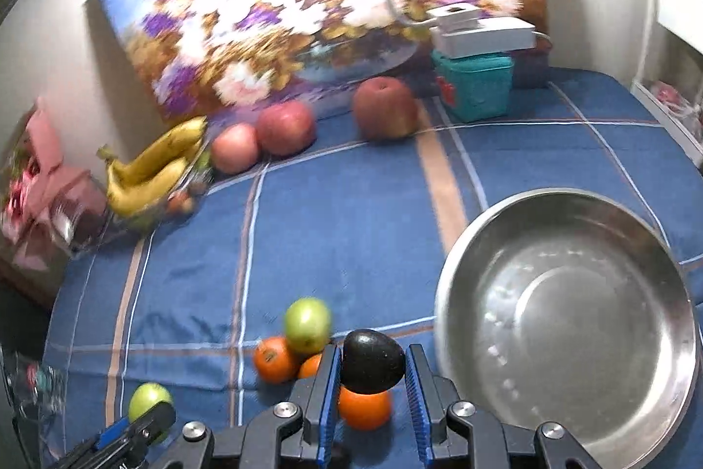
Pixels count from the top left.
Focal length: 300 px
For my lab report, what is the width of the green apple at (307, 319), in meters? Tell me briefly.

A grasp on the green apple at (307, 319) requires a jaw opening of about 0.033 meters.

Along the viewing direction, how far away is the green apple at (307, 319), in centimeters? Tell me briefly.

The distance between the lens and the green apple at (307, 319) is 20.2 centimeters.

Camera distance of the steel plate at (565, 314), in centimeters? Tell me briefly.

From the viewpoint of this photo, the steel plate at (565, 314) is 19.6 centimeters away.

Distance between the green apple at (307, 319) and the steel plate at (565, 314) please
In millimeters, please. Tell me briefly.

The green apple at (307, 319) and the steel plate at (565, 314) are 195 millimeters apart.

